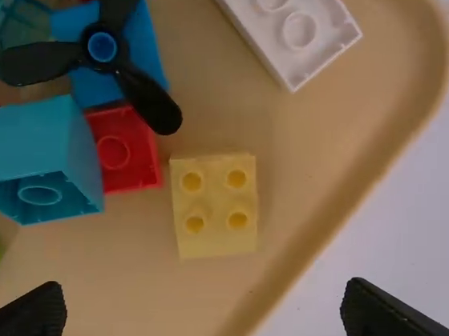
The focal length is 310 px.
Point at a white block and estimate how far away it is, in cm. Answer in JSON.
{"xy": [293, 30], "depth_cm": 11.4}
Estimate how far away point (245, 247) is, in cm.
12.9
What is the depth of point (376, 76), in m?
0.129
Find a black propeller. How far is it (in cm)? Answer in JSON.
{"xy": [136, 86], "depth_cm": 10.4}
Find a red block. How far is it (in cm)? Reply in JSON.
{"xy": [122, 147], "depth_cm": 12.2}
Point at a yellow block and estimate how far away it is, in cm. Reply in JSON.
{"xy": [216, 206], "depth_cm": 12.2}
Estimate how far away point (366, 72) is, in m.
0.129
